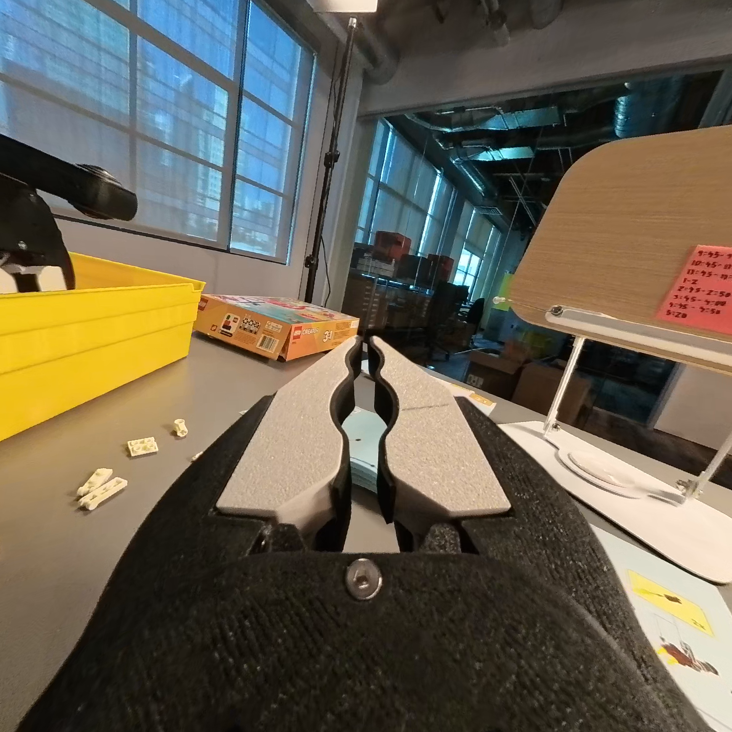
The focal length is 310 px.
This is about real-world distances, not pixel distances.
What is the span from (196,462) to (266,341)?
40.8 centimetres

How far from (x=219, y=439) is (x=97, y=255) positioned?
306.2 cm

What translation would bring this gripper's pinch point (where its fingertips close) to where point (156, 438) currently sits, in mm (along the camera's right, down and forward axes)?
(-167, 71, 92)

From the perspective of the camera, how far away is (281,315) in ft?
1.637

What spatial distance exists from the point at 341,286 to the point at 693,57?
3131 mm

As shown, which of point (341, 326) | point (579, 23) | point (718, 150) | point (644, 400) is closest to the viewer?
point (718, 150)

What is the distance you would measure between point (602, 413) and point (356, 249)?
10.957 ft

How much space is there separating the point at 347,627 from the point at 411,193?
5758mm

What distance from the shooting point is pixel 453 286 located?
3742 millimetres

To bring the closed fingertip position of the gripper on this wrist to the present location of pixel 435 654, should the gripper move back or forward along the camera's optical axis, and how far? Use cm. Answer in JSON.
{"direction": "back", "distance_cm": 11.1}

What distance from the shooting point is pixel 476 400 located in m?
0.502

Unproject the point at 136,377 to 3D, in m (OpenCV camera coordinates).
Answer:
(-0.241, 0.012, 0.322)

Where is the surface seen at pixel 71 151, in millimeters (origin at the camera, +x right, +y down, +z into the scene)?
(-1992, -1451, 2075)

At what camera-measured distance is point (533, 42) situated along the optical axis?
2.246 meters

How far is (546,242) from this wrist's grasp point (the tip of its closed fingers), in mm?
361

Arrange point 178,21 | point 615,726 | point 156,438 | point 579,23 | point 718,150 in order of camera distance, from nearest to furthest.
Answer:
point 615,726, point 156,438, point 718,150, point 579,23, point 178,21

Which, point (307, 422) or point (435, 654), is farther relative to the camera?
point (307, 422)

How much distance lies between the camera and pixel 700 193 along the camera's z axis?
30.5cm

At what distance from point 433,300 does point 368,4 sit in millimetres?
3236

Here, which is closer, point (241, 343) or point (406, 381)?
point (406, 381)

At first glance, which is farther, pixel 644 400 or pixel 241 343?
pixel 644 400

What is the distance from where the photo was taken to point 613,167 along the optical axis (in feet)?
1.185

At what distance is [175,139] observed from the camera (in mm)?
2488

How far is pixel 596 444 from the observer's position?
44.1 cm

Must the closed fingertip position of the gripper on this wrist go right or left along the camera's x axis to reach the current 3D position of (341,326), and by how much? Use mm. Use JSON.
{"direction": "left", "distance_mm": 48}

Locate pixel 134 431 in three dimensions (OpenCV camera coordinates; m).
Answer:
(-0.187, 0.053, 0.248)

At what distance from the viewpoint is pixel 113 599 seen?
0.168 feet
